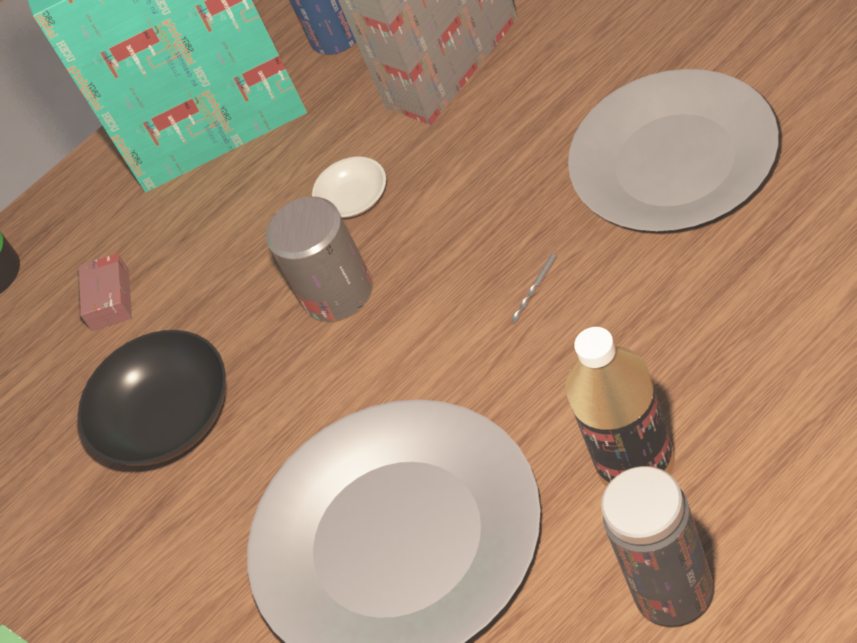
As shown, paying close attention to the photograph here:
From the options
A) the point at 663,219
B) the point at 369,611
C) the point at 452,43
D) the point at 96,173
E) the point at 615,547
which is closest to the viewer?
the point at 615,547

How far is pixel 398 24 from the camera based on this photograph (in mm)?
1691

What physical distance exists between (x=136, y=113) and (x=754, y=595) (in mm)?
813

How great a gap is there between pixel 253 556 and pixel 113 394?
0.855ft

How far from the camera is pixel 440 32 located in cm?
175.0

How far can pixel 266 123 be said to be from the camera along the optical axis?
1847 mm

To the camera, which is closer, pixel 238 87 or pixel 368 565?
pixel 368 565

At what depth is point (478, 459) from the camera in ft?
5.005

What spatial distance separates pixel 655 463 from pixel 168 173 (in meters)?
0.680

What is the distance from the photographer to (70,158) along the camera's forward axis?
6.304ft

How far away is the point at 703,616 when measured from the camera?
4.562ft

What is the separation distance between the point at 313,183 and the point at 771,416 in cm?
56.7

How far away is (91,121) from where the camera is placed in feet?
10.364

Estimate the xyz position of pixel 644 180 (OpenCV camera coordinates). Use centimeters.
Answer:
(21.0, -13.7, 166.8)

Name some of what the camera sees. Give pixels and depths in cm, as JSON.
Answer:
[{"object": "can", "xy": [319, 258], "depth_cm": 160.0}, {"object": "plate", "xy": [394, 528], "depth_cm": 151.6}]

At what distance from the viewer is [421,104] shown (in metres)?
1.772

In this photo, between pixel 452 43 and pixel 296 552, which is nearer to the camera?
pixel 296 552

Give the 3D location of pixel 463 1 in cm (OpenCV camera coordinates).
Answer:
(3.6, -32.9, 176.3)
